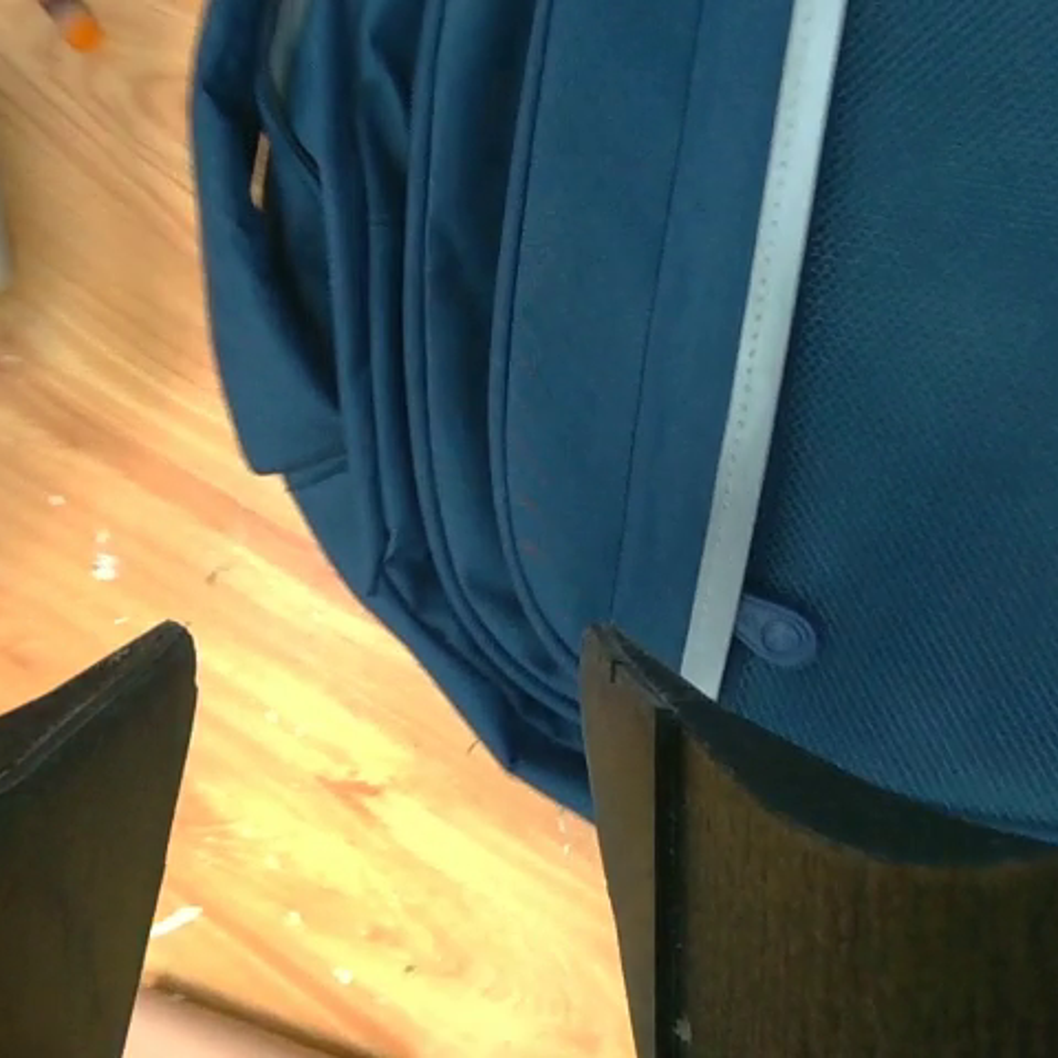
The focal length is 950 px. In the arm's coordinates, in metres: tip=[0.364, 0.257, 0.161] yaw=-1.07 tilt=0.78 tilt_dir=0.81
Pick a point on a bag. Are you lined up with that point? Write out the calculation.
Bag: pixel (1039, 519)
Going straight down, the gripper lands at: (500, 562)
Offset right in the image ≈ 0.110 m
Offset up in the image ≈ 0.016 m
Image right, in the arm's axes = (cos(yaw), sin(yaw)) = (cos(-1.07), sin(-1.07)) = (0.480, -0.877)
Image up, in the arm's axes = (-sin(yaw), cos(yaw)) = (0.877, 0.480)
Move = offset right × image right + offset up × image up = 0.110 × (0.480, -0.877) + 0.016 × (0.877, 0.480) = (0.067, -0.089) m
New position = tip + move = (0.364, 0.257) + (0.067, -0.089) = (0.431, 0.168) m
Distance to move = √(0.067² + (-0.089)²) = 0.111 m
Lined up (within 0.02 m)? 0.111 ≥ 0.02, so no
